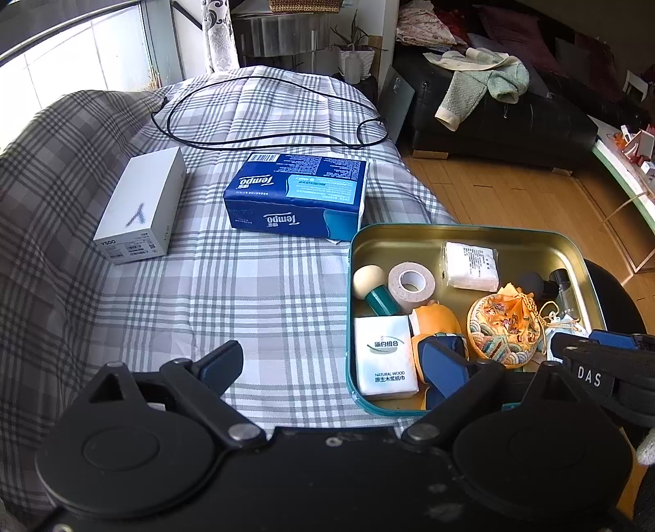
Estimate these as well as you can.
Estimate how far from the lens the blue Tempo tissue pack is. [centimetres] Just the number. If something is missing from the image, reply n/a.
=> 31.8
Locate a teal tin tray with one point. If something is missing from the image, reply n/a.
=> x=459, y=233
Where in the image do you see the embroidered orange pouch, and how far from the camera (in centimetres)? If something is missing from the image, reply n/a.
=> x=506, y=330, 23.9 cm
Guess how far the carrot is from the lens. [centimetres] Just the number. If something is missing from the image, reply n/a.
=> n/a
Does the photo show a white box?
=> yes
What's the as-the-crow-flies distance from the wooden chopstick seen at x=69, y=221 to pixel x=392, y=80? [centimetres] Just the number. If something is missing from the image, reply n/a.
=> n/a
